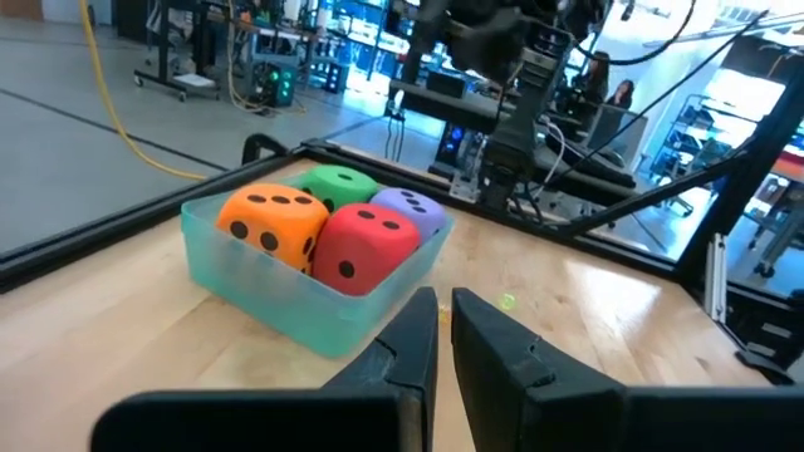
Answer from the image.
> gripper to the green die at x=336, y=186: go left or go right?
Left.
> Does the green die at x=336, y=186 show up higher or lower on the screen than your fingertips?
Higher.
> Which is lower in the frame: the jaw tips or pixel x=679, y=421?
Pixel x=679, y=421.
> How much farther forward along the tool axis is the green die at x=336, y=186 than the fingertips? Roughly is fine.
~34 centimeters.
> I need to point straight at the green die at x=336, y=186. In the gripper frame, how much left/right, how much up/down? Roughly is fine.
Left: 9 centimeters / down: 5 centimeters.
